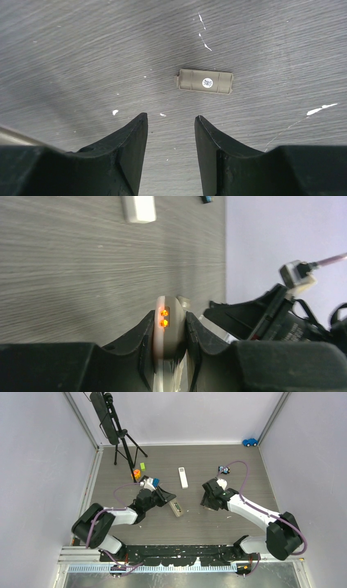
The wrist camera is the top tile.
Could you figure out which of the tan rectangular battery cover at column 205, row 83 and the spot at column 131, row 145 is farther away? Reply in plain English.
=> Comparing the tan rectangular battery cover at column 205, row 83 with the spot at column 131, row 145, the object at greater depth is the tan rectangular battery cover at column 205, row 83.
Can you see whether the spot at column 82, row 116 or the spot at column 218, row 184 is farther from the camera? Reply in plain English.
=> Of the spot at column 82, row 116 and the spot at column 218, row 184, the more distant from the viewpoint is the spot at column 82, row 116.
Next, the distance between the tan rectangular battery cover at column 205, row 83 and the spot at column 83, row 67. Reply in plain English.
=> The tan rectangular battery cover at column 205, row 83 and the spot at column 83, row 67 are 6.0 inches apart.
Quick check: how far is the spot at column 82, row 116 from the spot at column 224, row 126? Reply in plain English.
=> In the real scene, the spot at column 82, row 116 and the spot at column 224, row 126 are separated by 7.7 inches, point to point.
